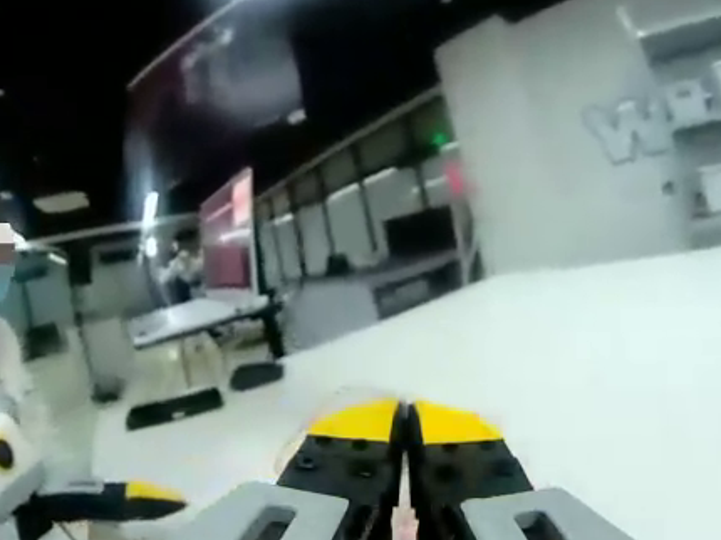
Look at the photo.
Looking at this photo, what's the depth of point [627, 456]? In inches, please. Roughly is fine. 7
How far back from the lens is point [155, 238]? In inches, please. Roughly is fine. 161
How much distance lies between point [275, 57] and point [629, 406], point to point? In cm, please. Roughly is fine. 72
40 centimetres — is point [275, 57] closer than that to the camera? Nope
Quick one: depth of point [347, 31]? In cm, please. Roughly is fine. 262
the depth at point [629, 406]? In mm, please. 242
